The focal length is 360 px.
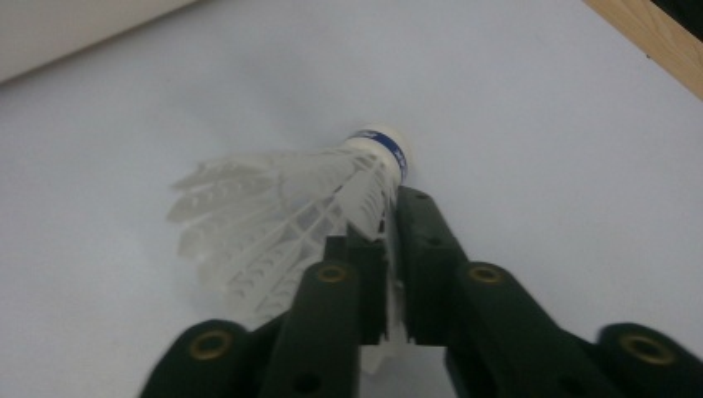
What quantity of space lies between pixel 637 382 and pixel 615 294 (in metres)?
0.13

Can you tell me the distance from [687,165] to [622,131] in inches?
1.51

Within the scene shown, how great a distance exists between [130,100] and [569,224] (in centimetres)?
18.8

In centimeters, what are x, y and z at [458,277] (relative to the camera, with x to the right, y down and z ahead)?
(2.1, 1.5, 7.0)

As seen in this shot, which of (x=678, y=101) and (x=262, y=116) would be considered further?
(x=678, y=101)

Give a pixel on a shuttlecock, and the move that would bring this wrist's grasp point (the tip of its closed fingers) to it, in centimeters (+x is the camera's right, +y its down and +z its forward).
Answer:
[282, 206], offset (-3.1, -0.4, 0.2)

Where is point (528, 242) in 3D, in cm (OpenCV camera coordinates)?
(7.4, 1.9, 15.0)

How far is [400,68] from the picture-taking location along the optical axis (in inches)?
6.65

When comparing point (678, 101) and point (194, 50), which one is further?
point (678, 101)

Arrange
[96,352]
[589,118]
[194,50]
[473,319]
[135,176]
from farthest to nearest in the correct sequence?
[589,118] → [194,50] → [135,176] → [96,352] → [473,319]

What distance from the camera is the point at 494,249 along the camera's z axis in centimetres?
14.6

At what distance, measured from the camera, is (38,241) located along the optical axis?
0.11 meters

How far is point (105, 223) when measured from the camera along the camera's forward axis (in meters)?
0.12

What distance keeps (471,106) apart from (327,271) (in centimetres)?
12.9

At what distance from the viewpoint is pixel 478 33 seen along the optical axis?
188mm

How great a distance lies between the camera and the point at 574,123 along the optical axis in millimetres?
180

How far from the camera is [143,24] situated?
14.8cm

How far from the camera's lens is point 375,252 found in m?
0.08
